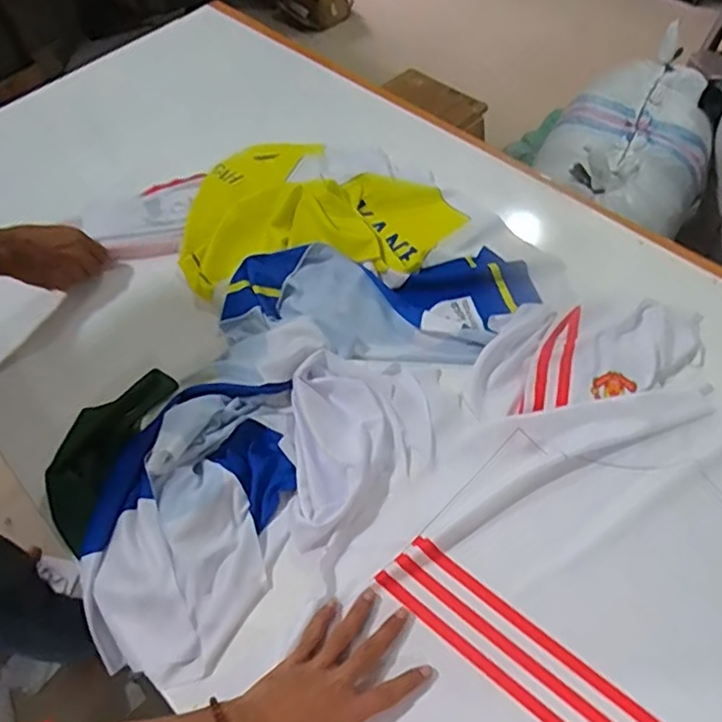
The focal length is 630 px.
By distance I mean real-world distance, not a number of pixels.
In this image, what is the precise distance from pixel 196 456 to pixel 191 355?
168 millimetres

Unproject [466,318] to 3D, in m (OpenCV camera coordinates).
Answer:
(0.128, -0.052, 0.770)

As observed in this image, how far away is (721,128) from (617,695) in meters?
1.049

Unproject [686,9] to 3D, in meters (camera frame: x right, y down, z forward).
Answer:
(1.225, -1.321, 2.367)

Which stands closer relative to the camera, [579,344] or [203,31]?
[579,344]

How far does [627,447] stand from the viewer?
0.658m

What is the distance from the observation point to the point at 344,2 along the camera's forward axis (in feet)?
7.522

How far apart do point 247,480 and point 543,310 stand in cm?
39.5

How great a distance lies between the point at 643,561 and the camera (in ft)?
2.000

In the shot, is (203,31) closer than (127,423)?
No

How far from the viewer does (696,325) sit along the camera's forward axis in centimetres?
73.4

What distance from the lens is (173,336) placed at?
79.7 centimetres

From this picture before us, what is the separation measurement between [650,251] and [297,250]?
448 mm

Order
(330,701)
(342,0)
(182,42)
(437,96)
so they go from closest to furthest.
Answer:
(330,701), (182,42), (437,96), (342,0)

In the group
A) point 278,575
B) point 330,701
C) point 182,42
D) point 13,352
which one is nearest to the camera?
point 330,701

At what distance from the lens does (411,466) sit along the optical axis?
668 millimetres

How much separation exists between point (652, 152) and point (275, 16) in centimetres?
179.8

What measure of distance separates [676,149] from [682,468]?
736 millimetres

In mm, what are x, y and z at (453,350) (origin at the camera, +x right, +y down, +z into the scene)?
(110, -12, 747)

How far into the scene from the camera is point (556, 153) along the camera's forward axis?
115.6 cm

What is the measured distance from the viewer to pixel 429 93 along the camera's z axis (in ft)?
4.800

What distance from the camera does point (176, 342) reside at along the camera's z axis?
0.796 meters

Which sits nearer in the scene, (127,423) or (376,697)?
(376,697)
